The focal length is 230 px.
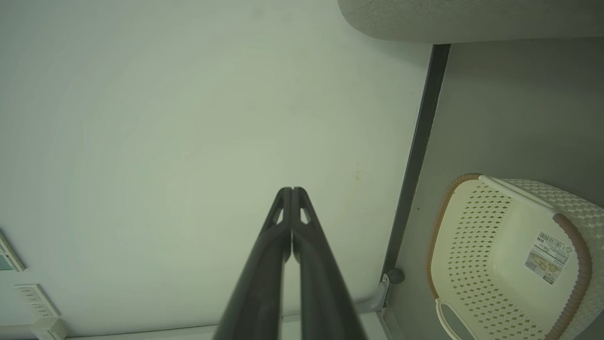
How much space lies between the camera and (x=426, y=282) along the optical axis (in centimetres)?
77.4

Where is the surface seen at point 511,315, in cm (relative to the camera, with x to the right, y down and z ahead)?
(42.0, 25.4, 44.0)

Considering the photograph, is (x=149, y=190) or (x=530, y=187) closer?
(x=530, y=187)

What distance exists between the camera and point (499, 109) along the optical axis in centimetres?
47.2

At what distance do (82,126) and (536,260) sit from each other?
1018mm

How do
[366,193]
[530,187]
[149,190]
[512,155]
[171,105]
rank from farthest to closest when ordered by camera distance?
1. [366,193]
2. [149,190]
3. [171,105]
4. [512,155]
5. [530,187]

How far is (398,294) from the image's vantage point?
95.6 cm

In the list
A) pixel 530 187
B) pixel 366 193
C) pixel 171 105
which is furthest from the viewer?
pixel 366 193

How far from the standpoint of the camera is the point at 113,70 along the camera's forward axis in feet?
1.601

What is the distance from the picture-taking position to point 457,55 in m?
0.561

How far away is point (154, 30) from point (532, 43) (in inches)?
28.94

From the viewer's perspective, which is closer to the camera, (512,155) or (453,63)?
(512,155)

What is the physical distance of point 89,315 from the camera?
85.1 cm

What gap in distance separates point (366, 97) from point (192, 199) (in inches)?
22.47

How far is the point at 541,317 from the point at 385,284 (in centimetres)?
57.0

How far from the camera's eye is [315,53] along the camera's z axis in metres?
0.544

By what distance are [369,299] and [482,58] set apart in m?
0.997

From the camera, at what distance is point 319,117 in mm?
625

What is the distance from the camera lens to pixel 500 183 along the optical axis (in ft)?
1.044

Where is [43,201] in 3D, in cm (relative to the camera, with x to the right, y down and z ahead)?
(-71.1, 3.5, 60.2)

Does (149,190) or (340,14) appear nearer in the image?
(340,14)

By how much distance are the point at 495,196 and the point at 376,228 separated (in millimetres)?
443

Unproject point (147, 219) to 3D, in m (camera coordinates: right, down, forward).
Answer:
(-0.461, 0.091, 0.687)
